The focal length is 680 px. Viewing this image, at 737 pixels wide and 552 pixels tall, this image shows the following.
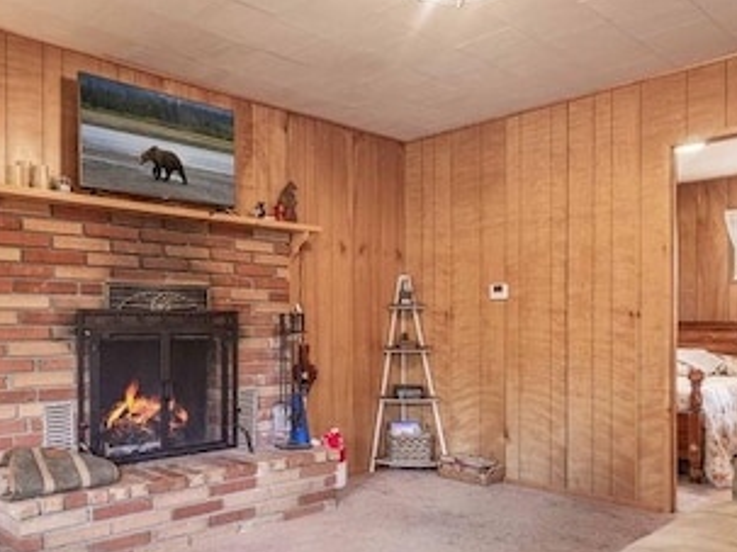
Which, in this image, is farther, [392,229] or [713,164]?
[713,164]

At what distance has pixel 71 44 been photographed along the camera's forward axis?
3.37m

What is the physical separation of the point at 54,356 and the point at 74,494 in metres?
0.75

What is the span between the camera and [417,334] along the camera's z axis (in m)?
5.31

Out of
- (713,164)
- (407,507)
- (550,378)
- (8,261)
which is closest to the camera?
(8,261)

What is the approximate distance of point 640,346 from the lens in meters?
4.35

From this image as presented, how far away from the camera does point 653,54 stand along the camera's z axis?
4.09 meters

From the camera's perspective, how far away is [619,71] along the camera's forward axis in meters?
4.30

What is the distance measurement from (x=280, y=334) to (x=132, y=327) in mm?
1110

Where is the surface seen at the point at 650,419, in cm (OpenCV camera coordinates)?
(160, 87, 427)

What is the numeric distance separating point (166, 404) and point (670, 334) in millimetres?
2916

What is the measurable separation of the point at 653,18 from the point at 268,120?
2127 millimetres

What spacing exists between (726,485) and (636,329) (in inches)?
61.4

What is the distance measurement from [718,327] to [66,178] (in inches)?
238

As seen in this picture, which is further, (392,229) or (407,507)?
(392,229)

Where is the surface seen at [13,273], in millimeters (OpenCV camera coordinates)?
(-1695, -16, 3016)

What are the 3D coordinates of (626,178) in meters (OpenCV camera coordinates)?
(1.47, -0.54, 4.50)

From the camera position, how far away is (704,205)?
7.38 m

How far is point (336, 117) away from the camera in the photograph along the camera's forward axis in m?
4.81

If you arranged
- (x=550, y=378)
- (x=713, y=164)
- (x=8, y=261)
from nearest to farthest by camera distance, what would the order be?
(x=8, y=261)
(x=550, y=378)
(x=713, y=164)

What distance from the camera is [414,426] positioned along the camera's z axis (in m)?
5.02

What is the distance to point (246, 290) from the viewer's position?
4.12m

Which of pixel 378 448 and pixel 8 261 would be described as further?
pixel 378 448
